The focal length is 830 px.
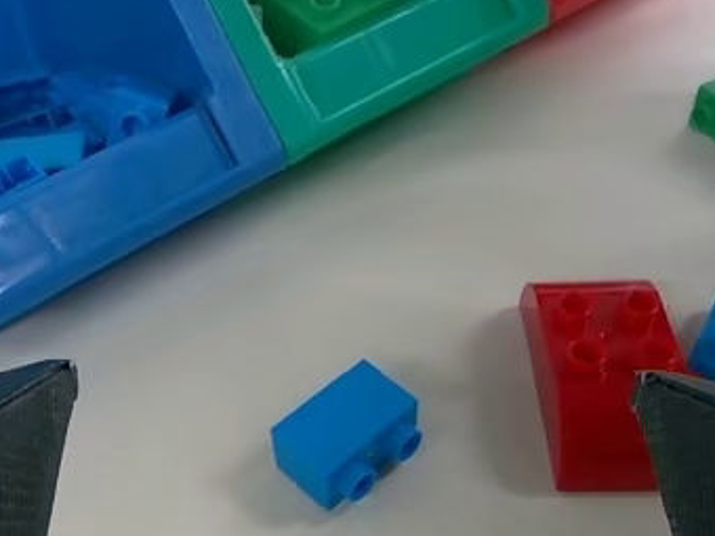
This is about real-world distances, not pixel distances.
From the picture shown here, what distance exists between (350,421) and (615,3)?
25.5 centimetres

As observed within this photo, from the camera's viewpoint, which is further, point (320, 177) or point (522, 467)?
point (320, 177)

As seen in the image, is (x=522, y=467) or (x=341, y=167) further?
(x=341, y=167)

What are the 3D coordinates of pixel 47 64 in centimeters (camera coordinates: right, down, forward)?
(-12.2, -8.0, 32.4)

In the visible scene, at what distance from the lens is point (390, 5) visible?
28.8 centimetres

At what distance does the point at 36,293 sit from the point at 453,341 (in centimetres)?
11.2

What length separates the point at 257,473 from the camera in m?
0.195

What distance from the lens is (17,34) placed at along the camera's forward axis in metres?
0.319

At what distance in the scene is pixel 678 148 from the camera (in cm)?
29.1

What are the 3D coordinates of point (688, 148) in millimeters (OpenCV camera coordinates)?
(111, -40, 291)

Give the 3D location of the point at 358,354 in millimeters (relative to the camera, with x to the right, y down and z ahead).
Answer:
(0, 24, 224)

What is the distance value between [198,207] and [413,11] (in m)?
0.104

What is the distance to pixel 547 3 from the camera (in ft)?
1.033

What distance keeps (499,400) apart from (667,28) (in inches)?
8.21

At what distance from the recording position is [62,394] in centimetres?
9.6

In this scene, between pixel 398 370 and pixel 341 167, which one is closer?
pixel 398 370

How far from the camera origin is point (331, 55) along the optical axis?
10.53 inches

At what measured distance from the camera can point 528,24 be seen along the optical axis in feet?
1.018

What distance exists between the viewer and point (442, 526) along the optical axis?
0.607 feet

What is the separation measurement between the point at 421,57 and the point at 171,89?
0.274 feet

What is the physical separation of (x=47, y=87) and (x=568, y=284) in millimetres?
212
